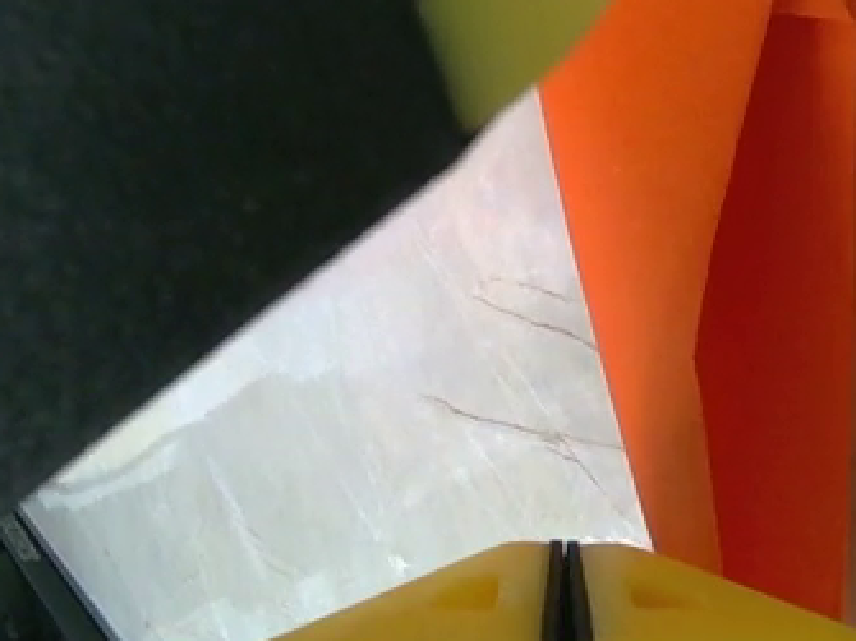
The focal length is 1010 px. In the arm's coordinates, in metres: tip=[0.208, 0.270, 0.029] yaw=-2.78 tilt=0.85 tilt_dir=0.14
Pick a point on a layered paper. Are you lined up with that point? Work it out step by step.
Layered paper: pixel (726, 236)
Going straight down, the gripper lands at: (670, 527)
Gap right in the image ≈ 0.004 m
Gap up in the image ≈ 0.031 m
Image right, in the arm's axes = (cos(yaw), sin(yaw)) = (cos(-2.78), sin(-2.78)) = (-0.935, -0.354)
Image up, in the arm's axes = (-sin(yaw), cos(yaw)) = (0.354, -0.935)
Move = gap right · image right + gap up · image up = 0.004 · (-0.935, -0.354) + 0.031 · (0.354, -0.935) = (0.007, -0.030) m
Target = tip + move = (0.208, 0.270) + (0.007, -0.030) = (0.215, 0.240) m
Distance to move = √(0.007² + (-0.030)²) = 0.031 m
Lined up (within 0.02 m)? 0.031 ≥ 0.02, so no
